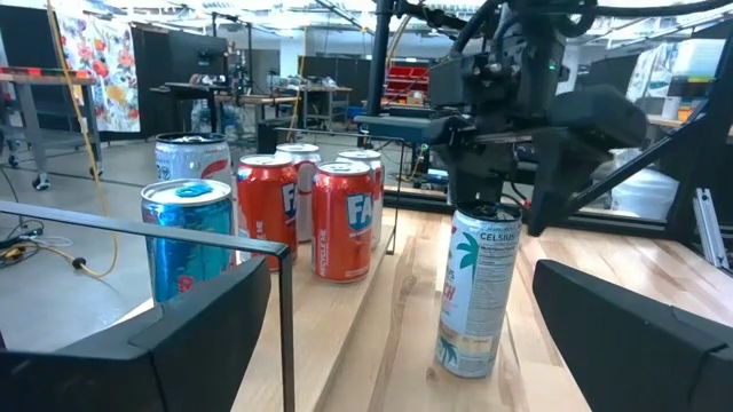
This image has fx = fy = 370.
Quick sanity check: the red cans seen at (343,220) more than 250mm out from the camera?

Yes.

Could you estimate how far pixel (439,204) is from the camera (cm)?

~80.7cm.

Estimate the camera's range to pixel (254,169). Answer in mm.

~383mm.

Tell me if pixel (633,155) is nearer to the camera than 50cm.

No.

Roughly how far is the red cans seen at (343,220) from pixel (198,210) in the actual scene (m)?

~0.169m.

